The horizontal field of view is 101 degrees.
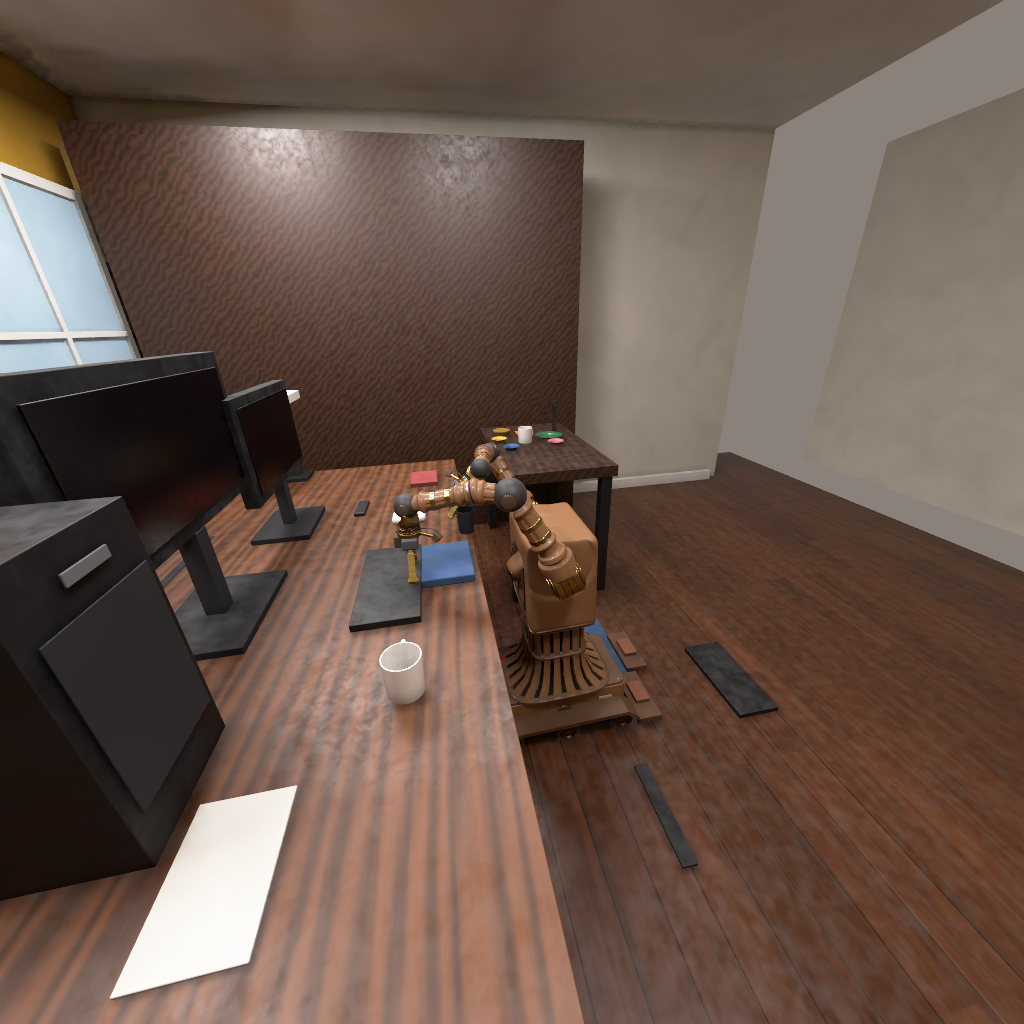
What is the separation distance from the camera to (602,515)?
2.320 meters

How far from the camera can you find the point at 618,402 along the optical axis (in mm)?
3785

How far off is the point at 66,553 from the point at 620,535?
2.995m

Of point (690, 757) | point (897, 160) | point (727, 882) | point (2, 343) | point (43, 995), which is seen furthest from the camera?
point (897, 160)

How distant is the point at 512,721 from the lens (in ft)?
2.656

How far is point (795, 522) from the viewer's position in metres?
3.278

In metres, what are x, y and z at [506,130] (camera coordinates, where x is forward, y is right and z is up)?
(2.851, -0.038, 2.615)

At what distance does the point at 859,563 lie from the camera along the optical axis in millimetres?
2715

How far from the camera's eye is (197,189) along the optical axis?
228.5 cm

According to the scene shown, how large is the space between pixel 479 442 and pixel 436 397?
0.453 m

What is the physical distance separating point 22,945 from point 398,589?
79.8 cm

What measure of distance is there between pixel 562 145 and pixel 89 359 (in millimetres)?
2953

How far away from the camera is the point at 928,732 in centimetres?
161.4

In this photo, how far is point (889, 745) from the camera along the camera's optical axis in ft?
5.154

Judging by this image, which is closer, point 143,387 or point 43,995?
point 43,995

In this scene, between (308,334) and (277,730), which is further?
(308,334)

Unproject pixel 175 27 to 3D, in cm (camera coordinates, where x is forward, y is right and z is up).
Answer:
(190.4, -154.1, 221.8)

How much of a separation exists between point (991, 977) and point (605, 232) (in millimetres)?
3991

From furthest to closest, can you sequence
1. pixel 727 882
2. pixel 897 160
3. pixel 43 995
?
pixel 897 160 → pixel 727 882 → pixel 43 995

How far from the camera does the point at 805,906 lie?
3.778ft

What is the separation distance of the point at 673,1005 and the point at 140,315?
12.398 feet

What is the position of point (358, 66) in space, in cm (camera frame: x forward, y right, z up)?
(223.2, -82.4, 239.1)

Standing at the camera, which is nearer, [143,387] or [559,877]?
[143,387]
